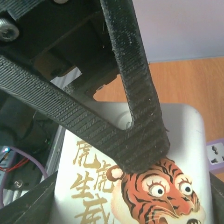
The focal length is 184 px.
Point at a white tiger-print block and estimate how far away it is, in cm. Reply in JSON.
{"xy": [170, 186], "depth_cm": 6.1}
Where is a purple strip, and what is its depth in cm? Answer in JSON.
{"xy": [223, 155], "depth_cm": 30.3}
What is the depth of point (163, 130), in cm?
6.1
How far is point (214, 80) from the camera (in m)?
0.442
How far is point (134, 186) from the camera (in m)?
0.062
